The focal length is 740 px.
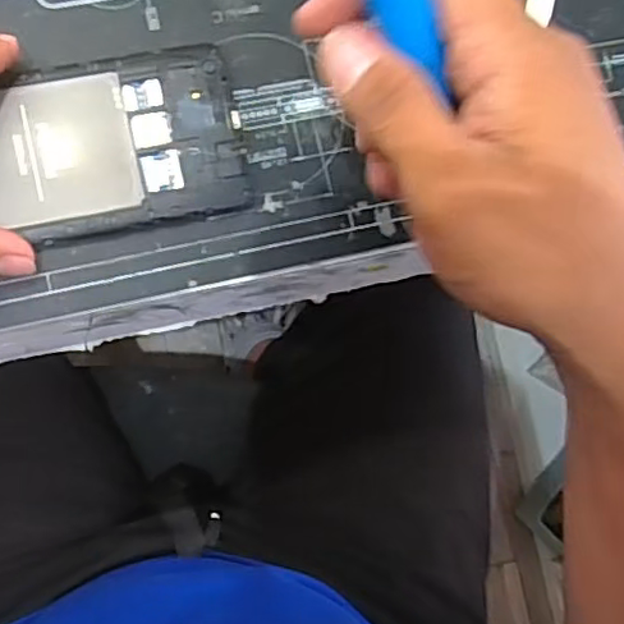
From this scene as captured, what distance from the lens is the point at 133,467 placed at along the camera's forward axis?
0.585m

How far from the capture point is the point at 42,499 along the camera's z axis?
450 mm

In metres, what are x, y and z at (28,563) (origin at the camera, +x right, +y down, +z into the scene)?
(-0.177, 0.156, 0.425)

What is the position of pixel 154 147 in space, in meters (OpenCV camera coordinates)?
(-0.067, -0.066, 0.297)

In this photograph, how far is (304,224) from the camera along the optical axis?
0.320 meters

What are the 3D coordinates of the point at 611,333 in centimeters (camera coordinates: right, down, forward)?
(8.5, 0.7, 24.2)

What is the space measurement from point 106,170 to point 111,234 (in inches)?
1.00

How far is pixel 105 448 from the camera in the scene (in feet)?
1.834

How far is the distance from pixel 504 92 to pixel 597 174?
0.115ft

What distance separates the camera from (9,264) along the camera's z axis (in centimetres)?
26.5

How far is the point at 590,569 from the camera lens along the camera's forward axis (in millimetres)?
315

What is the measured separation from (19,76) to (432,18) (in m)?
0.159

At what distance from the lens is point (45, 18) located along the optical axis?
0.297 metres

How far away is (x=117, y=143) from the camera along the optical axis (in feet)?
0.957

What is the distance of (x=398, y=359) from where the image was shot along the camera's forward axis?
1.671 feet

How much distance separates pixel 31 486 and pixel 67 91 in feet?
0.882

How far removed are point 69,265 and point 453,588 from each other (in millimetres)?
345
